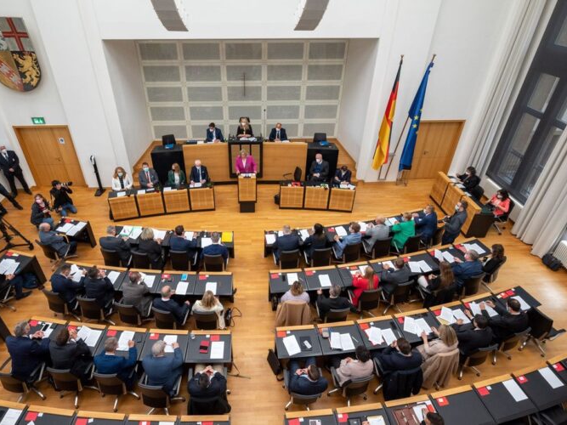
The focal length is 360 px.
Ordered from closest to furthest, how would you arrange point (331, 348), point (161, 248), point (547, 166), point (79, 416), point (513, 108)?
point (79, 416) < point (331, 348) < point (161, 248) < point (547, 166) < point (513, 108)

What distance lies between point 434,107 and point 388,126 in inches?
67.7

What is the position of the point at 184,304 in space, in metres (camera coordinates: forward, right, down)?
(6.45, -1.84, 1.70)

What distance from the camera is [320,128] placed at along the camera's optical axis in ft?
47.4

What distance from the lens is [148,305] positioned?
6.51 metres

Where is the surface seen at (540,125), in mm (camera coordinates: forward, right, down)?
(9945, 6744, -2304)

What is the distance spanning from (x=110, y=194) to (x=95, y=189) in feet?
6.76

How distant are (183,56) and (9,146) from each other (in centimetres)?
632

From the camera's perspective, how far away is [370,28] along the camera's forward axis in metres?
10.2

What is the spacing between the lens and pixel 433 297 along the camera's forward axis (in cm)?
695

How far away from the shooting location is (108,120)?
34.1ft

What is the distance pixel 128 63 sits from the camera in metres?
11.4

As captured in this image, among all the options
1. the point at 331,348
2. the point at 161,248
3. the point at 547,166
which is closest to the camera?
the point at 331,348

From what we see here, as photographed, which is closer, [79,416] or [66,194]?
[79,416]

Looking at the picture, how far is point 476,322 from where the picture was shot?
19.3ft

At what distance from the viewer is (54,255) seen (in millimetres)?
8018

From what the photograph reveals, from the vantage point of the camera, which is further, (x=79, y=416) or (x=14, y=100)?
(x=14, y=100)

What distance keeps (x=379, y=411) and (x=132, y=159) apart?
1049 centimetres

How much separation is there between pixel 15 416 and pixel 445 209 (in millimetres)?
10936

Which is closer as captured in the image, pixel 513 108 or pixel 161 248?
pixel 161 248

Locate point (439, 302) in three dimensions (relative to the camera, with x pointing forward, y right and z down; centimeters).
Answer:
(702, 295, 170)

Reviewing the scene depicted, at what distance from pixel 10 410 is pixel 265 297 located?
15.1ft

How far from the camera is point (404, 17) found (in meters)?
9.99
